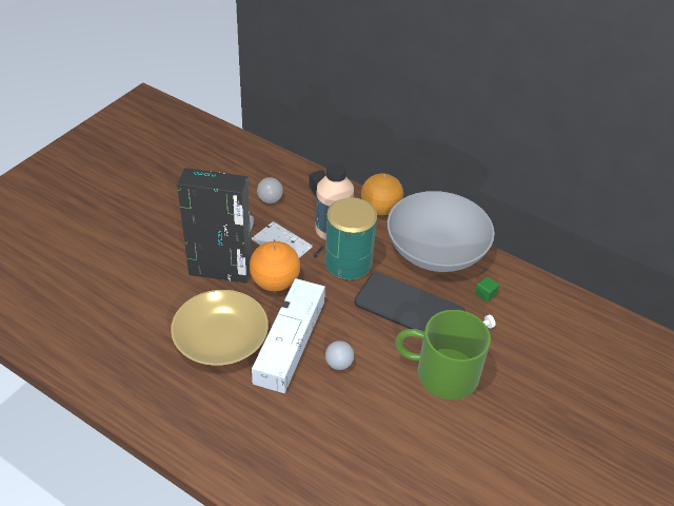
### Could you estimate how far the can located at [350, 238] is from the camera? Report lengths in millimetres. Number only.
1175

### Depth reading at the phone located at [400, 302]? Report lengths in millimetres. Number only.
1206

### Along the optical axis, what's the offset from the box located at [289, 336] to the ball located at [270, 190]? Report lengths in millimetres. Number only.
211

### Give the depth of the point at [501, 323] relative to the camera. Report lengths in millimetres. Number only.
1197

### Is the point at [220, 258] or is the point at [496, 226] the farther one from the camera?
point at [496, 226]

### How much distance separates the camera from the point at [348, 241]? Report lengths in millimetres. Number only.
1179

